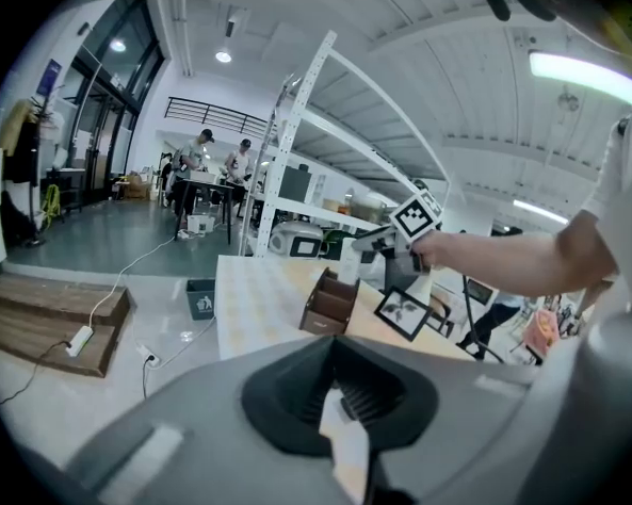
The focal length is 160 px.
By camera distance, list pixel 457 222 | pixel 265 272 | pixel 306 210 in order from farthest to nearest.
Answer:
1. pixel 457 222
2. pixel 306 210
3. pixel 265 272

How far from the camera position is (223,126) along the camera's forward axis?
4.154 metres

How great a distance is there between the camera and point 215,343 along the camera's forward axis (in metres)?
0.992

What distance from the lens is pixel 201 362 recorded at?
2.677ft

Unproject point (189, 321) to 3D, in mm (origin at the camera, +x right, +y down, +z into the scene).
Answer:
(-1043, 550, 1077)

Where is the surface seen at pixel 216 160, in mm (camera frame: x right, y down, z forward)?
(-3340, -3074, 4565)

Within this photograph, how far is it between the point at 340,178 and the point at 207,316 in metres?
4.359

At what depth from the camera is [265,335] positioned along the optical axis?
0.317 meters

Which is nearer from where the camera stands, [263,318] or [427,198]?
[427,198]

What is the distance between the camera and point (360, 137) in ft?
4.577

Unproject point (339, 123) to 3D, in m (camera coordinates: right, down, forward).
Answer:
(0.195, -1.190, 1.237)

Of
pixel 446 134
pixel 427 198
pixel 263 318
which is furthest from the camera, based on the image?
pixel 446 134

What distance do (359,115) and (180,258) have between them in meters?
2.062

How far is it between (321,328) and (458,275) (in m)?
1.667

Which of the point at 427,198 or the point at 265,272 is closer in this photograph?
the point at 427,198

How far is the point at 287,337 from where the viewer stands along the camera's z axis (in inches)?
12.87

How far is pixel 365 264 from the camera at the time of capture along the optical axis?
149.9cm

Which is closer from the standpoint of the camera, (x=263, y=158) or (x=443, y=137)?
(x=263, y=158)

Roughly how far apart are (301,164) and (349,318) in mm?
752

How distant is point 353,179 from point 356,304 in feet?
4.624

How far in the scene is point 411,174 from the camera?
1841 mm

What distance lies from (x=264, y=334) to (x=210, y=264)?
1.475m

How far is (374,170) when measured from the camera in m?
1.140
